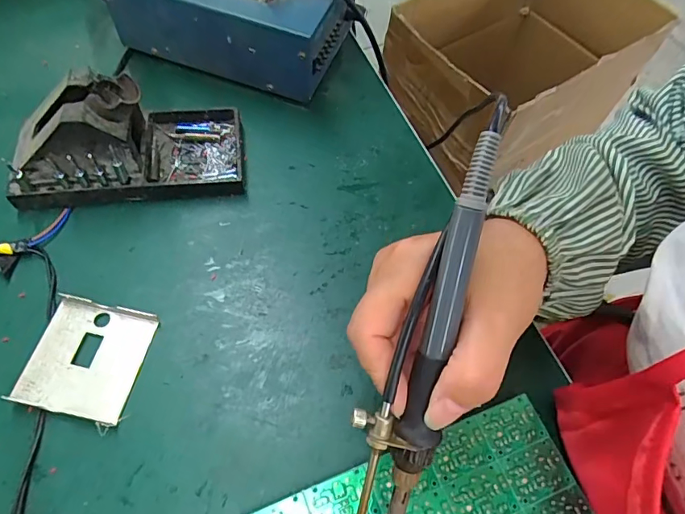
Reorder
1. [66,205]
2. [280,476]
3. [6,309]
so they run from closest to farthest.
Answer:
1. [280,476]
2. [6,309]
3. [66,205]

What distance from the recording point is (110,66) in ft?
1.38

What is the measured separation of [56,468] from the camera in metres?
0.26

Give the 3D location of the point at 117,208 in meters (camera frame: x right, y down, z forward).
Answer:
(-0.168, -0.036, 0.345)

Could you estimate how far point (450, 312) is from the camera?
0.20 m

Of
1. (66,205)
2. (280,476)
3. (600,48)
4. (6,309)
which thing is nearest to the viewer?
(280,476)

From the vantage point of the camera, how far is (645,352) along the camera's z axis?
0.25m

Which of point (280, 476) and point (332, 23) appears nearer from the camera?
point (280, 476)

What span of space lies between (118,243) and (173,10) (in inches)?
7.71

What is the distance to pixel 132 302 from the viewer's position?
12.13 inches

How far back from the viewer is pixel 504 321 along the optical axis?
202 mm

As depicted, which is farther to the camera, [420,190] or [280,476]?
[420,190]

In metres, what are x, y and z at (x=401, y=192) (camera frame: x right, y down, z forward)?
(0.046, -0.050, 0.366)

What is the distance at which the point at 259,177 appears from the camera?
1.200 feet

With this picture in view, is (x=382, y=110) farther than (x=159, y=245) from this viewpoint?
Yes

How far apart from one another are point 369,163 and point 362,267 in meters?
0.10

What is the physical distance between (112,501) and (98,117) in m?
0.23

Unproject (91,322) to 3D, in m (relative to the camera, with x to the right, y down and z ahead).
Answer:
(-0.161, 0.042, 0.297)

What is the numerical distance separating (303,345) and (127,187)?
17.1 cm

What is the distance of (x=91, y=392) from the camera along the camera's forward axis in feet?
0.90

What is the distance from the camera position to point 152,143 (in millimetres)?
363

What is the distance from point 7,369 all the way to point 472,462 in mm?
280

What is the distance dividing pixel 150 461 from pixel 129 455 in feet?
0.04
